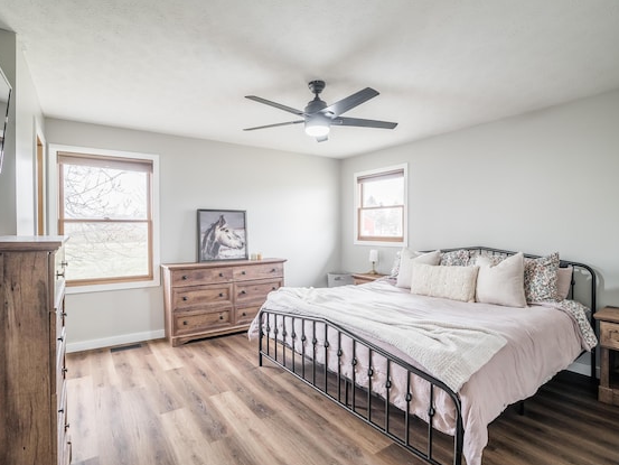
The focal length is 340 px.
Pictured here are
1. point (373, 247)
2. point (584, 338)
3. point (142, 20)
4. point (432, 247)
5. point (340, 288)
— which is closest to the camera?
point (142, 20)

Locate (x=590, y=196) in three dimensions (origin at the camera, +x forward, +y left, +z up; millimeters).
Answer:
(3166, -2580, 329)

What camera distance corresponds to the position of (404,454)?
2.07 metres

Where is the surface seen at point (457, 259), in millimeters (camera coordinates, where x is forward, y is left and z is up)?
(3792, -1626, -295)

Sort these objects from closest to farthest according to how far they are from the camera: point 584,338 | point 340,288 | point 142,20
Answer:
1. point 142,20
2. point 584,338
3. point 340,288

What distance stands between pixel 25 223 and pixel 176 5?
5.70ft

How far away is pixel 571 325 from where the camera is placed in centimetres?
275

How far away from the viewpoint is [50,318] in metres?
1.20

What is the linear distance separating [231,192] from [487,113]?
326cm

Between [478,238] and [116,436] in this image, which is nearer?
[116,436]

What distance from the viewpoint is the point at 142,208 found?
4.26 m

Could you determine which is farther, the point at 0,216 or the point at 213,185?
the point at 213,185

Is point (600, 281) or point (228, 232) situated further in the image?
point (228, 232)

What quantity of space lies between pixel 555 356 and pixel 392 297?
133cm

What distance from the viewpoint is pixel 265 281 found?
4612 mm

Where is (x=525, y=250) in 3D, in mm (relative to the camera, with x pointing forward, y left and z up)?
(3588, -2249, -186)

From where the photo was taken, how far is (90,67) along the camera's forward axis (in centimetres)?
256

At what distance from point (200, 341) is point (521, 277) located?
349 cm

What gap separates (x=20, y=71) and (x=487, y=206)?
435 cm

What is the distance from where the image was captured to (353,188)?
224 inches

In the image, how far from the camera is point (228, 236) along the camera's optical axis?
15.5ft

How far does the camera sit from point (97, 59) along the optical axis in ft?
8.03

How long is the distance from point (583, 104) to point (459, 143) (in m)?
1.23
